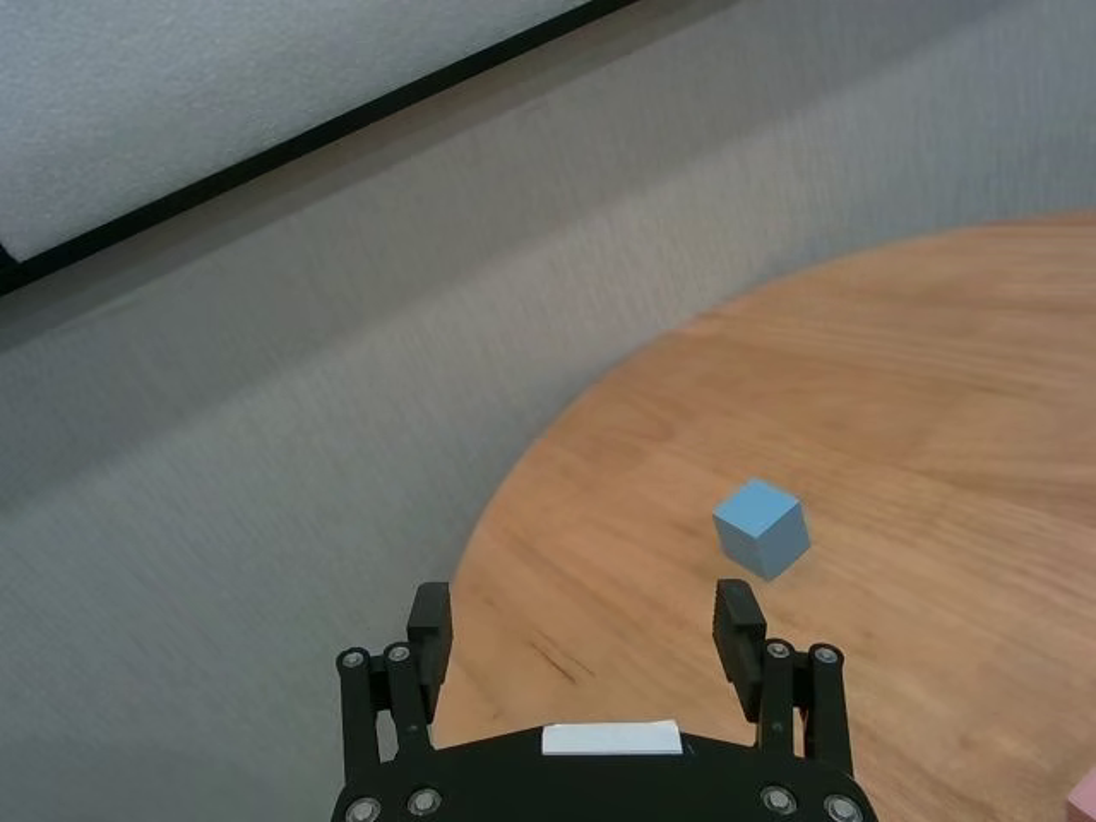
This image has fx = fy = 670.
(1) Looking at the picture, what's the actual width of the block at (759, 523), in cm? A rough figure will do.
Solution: approximately 4 centimeters
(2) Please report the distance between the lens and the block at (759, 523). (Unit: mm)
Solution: approximately 311 millimeters
